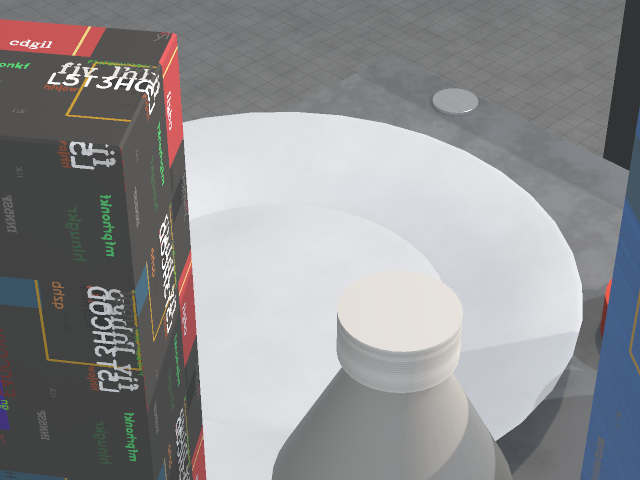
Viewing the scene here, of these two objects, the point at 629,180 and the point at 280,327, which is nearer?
the point at 629,180

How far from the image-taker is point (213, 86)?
2376 millimetres

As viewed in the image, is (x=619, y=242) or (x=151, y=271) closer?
(x=151, y=271)

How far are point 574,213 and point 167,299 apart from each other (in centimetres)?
32.9

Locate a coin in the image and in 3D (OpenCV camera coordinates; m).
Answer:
[455,101], at (0.073, -0.075, 0.780)

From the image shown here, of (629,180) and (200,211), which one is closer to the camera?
(629,180)

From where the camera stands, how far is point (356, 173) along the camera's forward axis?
710mm

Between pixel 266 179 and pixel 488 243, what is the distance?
11.8 cm

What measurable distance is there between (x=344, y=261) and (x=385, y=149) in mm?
77

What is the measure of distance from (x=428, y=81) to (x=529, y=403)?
0.917ft

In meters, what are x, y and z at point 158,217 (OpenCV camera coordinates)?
(-0.045, -0.006, 0.401)

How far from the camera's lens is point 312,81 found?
2.389 m

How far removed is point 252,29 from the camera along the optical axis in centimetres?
252.8

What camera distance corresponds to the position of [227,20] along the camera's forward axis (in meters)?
2.553

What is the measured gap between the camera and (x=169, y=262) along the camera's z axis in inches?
16.52

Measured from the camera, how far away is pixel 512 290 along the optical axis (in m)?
0.636

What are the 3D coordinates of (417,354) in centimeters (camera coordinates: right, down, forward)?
(2.3, 2.6, 33.4)

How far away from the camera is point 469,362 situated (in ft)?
1.983
